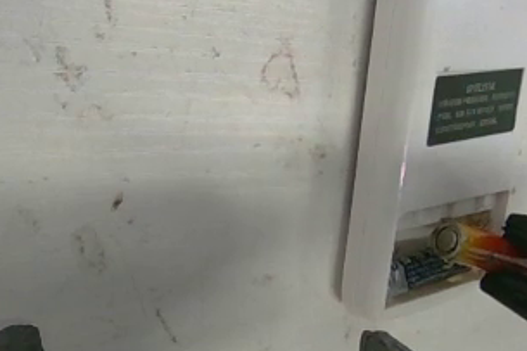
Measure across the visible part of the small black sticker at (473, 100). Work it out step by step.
Actual size ≈ 1.6 cm
Edge pixels: (471, 72), (477, 134)
Apparent size = √((477 − 471)² + (134 − 72)²) = 62 px
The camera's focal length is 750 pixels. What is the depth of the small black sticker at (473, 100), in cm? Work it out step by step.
Distance = focal length × actual size / apparent size = 750 × 1.6 / 62 = 19.4 cm
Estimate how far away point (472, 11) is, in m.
0.18
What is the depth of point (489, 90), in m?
0.19
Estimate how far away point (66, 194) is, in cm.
14.7
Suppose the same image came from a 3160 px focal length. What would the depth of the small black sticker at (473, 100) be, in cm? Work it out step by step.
Distance = focal length × actual size / apparent size = 3160 × 1.6 / 62 = 81.5 cm
